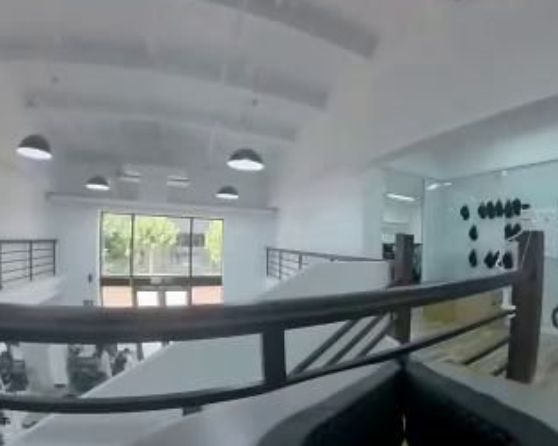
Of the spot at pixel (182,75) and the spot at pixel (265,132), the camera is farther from the spot at pixel (265,132).
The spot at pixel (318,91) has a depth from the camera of 450 cm.
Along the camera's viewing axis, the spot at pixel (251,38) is 341 cm out.
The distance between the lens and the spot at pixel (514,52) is 127 cm.
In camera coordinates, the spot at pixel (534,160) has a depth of 236 cm.
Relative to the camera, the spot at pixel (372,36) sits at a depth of 299 cm.
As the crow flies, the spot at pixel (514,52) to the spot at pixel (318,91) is 351 cm.
